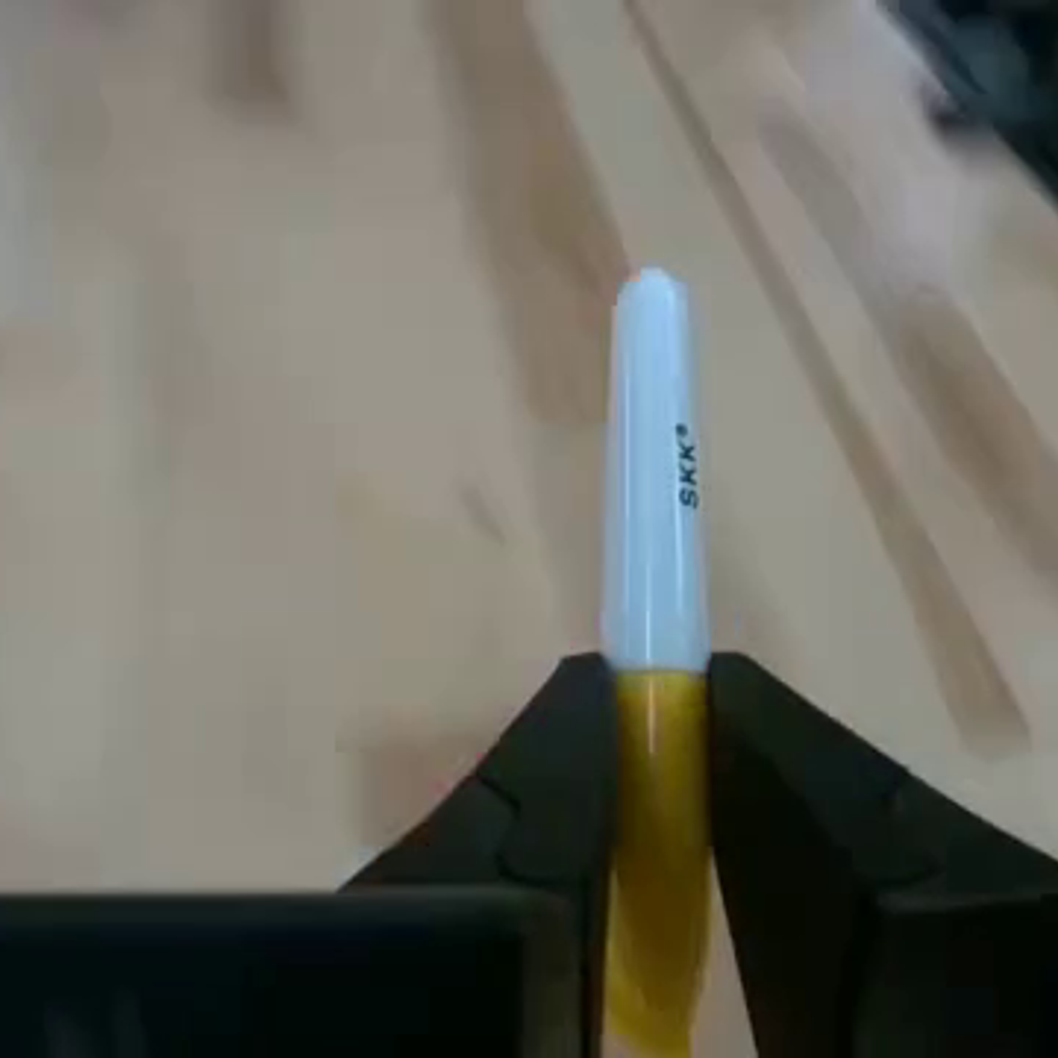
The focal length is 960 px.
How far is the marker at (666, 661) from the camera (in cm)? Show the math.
Physical size ≈ 1.0 cm
Endpoints: (609, 661), (706, 661)
Apparent size = 706 - 609 = 97 px
Depth = focal length · physical size / apparent size = 960 · 1.0 / 97 = 9.9 cm
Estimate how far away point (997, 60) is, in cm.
35.1
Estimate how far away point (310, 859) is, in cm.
17.0
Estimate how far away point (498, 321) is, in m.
0.26
